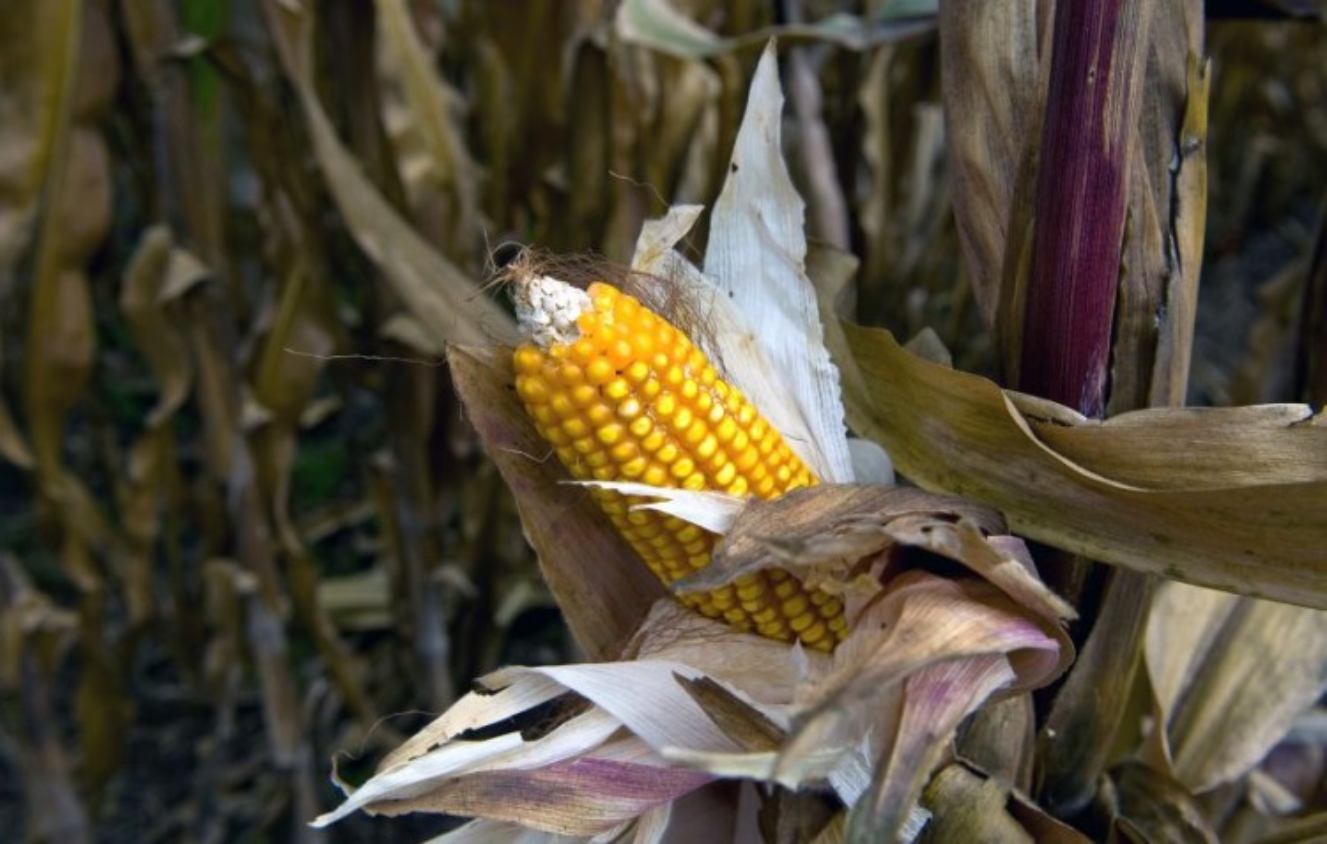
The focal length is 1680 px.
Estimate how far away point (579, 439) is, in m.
0.54
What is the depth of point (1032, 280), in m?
0.56
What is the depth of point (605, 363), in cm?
52.6
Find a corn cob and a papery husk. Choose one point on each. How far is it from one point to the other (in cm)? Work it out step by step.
Corn cob: at (662, 441), depth ≈ 54.4 cm
Papery husk: at (761, 289), depth ≈ 61.3 cm
Difference in the image plane ≈ 6.6 cm
Depth difference = 61.3 - 54.4 = 6.9 cm
Straight-line distance = √(difference in the image plane² + depth difference²) = √(6.6² + 6.9²) = 9.5 cm
